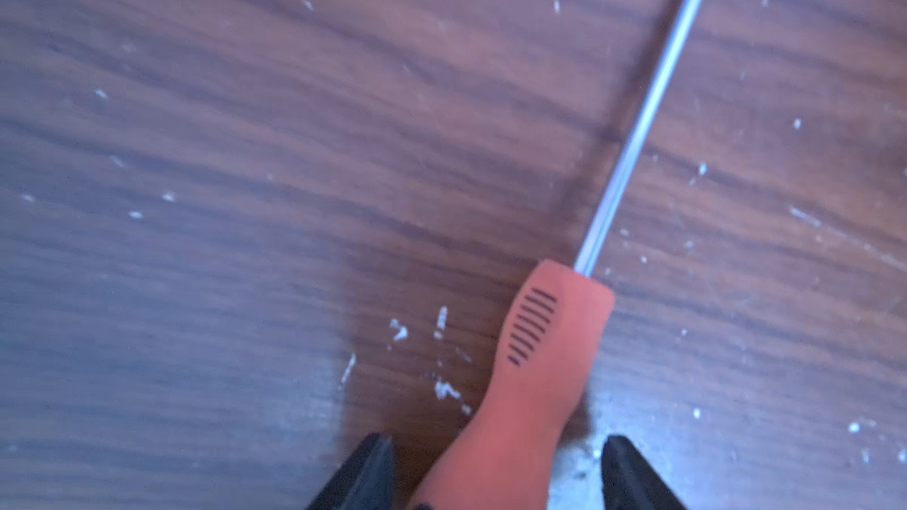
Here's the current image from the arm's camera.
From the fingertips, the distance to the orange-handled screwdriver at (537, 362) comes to 3.0 cm.
